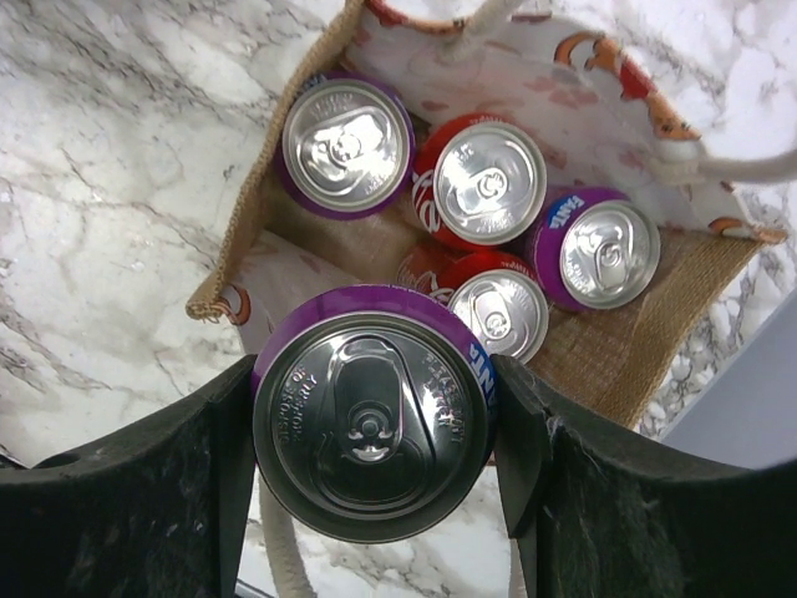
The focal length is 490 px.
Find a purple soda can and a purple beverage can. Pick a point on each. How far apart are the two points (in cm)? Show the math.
Purple soda can: pixel (375, 417), depth ≈ 11.4 cm
Purple beverage can: pixel (593, 248), depth ≈ 24.3 cm
Gap across the image ≈ 11.5 cm
Depth gap = 24.3 - 11.4 = 12.9 cm
Straight-line distance = sqrt(gap across the image^2 + depth gap^2) = sqrt(11.5^2 + 12.9^2) = 17.3 cm
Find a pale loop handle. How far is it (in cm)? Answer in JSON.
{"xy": [289, 573], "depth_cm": 12.9}
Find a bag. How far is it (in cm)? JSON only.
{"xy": [549, 75], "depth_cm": 20.6}
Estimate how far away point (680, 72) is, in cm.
34.1
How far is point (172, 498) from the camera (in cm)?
7.8
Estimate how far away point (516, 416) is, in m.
0.109
